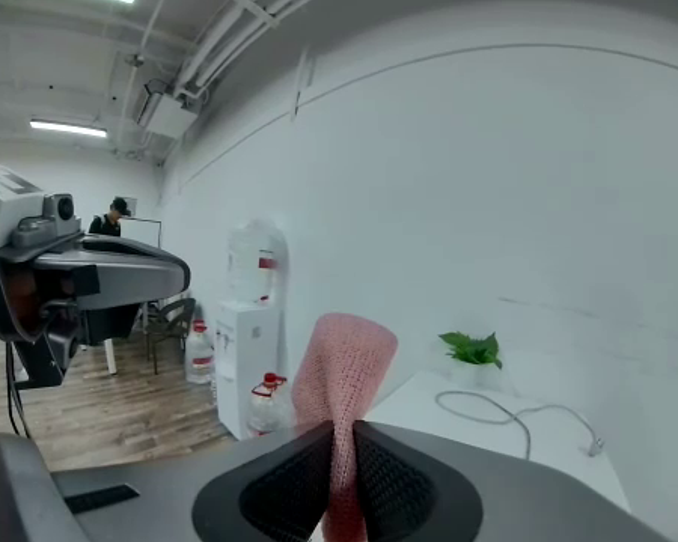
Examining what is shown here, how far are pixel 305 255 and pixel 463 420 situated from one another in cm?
102.7

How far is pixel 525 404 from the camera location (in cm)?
50.2

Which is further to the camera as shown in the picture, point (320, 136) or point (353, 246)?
point (320, 136)

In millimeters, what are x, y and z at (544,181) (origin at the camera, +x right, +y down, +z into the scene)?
(663, -325, 587)

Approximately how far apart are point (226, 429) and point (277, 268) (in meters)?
1.13

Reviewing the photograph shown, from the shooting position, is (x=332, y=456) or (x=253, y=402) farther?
(x=253, y=402)

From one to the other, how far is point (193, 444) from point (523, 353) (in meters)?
1.75

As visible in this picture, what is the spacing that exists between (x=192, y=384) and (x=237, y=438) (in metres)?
0.86

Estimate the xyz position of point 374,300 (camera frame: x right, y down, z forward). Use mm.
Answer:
(149, 122, 948)

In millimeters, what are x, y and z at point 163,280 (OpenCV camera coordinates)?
(-130, 3, 149)

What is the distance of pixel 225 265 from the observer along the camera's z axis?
1.83 meters

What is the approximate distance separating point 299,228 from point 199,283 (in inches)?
62.41

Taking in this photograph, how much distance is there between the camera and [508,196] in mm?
662

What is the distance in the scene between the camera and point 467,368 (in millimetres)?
629

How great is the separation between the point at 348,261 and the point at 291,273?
0.40 m

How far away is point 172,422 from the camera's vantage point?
1.16 meters

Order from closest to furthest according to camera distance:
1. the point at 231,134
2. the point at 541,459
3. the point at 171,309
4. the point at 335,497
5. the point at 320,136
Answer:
the point at 335,497 < the point at 541,459 < the point at 320,136 < the point at 231,134 < the point at 171,309

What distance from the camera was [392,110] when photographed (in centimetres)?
96.6

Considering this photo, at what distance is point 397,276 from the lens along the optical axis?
894 millimetres

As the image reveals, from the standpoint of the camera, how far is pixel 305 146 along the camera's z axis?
4.268 feet

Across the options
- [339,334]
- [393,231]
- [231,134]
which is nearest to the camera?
[339,334]

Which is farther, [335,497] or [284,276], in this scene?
[284,276]

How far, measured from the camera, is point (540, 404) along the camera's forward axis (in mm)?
493
